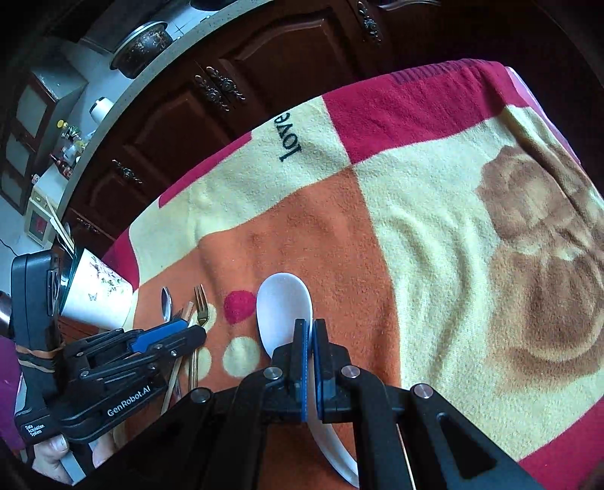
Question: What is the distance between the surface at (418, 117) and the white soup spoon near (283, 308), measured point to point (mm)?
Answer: approximately 212 mm

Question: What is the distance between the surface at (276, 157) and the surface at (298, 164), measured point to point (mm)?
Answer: approximately 26 mm

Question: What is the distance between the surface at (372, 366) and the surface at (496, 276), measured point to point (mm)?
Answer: approximately 95 mm

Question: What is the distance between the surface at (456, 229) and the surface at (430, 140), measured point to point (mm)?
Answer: approximately 101 mm

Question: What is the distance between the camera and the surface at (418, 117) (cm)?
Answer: approximately 17.0 cm

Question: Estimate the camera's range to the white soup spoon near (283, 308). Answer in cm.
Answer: approximately 13.8 cm

